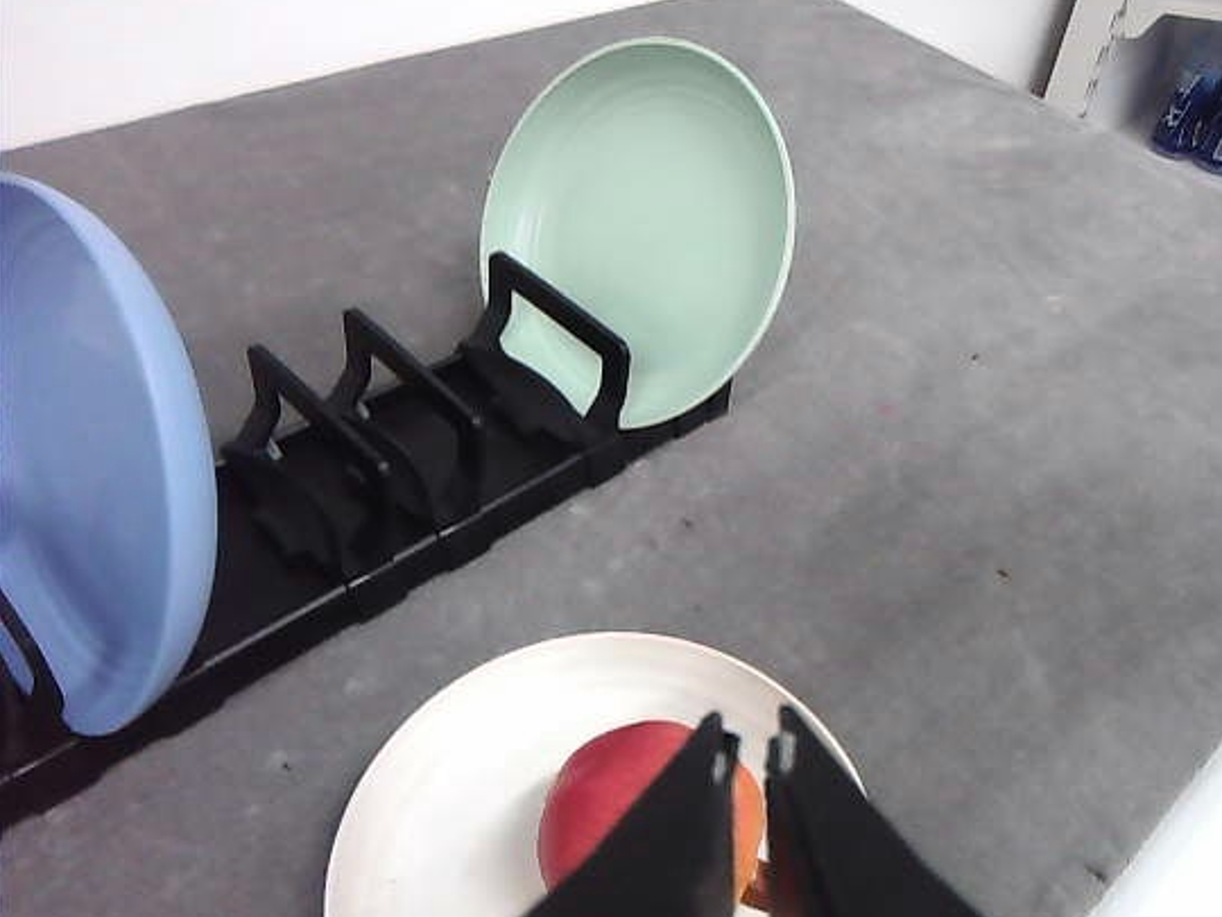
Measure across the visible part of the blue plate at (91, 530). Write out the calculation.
True size: about 17.8 cm
Opposite edges: (108, 229), (108, 734)
Apparent size = 734 - 229 = 505 px
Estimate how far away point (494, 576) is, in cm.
49.8
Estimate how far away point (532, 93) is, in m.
0.849
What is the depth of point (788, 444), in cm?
59.2
